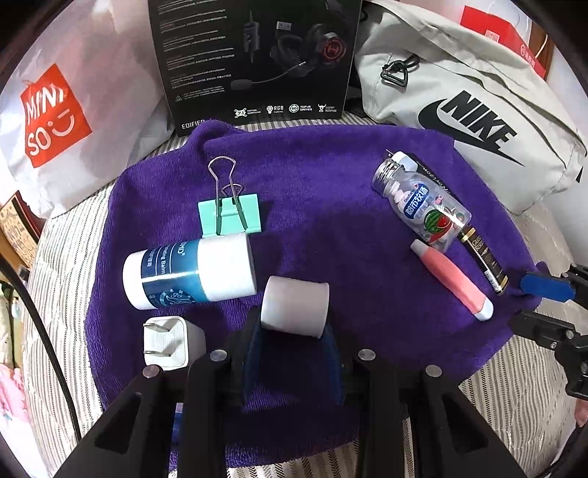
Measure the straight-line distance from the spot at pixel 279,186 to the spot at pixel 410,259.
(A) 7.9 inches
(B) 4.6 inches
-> B
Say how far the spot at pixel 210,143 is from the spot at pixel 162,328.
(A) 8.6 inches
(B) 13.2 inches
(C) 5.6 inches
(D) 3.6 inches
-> C
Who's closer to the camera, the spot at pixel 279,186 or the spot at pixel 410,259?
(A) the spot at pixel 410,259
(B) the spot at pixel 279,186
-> A
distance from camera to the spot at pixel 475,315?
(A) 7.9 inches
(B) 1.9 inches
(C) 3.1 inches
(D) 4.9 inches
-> D
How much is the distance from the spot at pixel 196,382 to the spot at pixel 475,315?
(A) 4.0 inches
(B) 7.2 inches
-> B
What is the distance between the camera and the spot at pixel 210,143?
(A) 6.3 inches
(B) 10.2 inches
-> A
